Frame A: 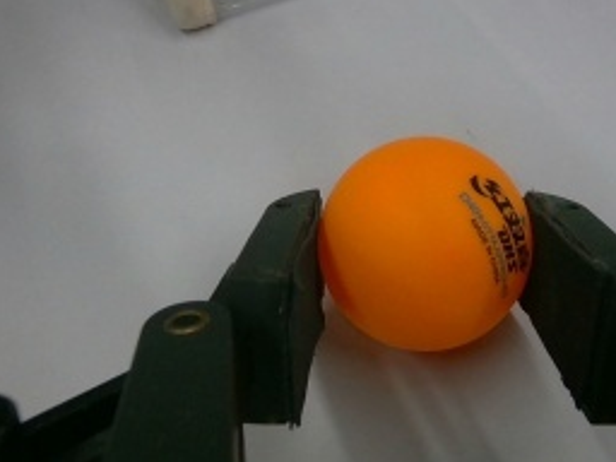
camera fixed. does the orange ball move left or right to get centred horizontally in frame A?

left

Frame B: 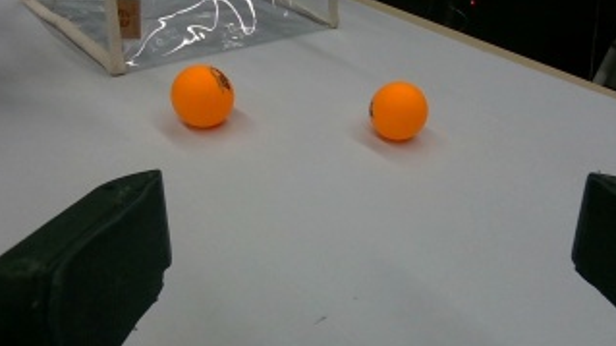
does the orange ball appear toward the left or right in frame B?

left

